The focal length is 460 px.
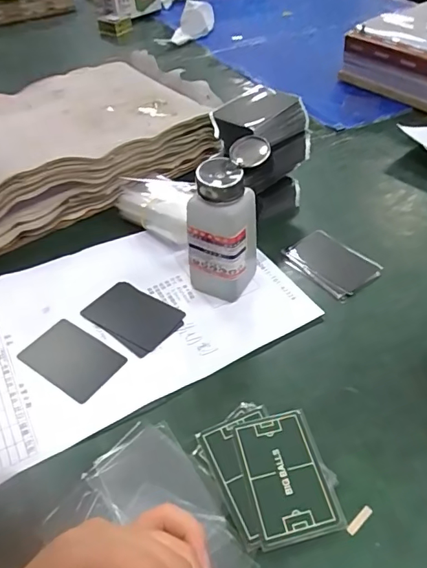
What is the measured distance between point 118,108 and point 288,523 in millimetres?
539

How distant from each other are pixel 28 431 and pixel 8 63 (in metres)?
0.992

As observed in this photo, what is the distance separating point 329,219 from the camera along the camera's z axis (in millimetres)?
539

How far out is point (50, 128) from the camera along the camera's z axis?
1.938 ft

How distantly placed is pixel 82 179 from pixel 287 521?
410mm

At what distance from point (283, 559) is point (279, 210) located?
0.370 metres

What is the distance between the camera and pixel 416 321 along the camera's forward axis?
0.418 m

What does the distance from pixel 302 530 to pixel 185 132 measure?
46.5 cm

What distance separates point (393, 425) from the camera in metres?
0.346

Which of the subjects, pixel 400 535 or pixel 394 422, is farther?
pixel 394 422

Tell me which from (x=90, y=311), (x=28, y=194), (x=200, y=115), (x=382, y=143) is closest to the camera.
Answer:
(x=90, y=311)

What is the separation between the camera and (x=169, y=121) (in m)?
0.567

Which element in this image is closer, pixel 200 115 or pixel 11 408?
pixel 11 408

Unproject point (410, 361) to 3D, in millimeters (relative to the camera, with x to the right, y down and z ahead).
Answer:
(171, 67, 388)

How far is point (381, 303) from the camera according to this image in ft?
1.431

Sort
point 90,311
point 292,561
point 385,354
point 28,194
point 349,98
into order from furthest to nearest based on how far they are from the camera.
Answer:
point 349,98
point 28,194
point 90,311
point 385,354
point 292,561

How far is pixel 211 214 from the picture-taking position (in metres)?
0.388

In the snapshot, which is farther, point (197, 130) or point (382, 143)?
point (382, 143)

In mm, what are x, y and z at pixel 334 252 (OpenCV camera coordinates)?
(130, -34, 485)

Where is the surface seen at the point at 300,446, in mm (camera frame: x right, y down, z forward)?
(64, 120, 333)

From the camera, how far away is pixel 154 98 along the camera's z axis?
0.622 meters

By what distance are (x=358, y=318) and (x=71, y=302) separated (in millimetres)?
278

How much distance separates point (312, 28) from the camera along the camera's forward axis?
1.073m
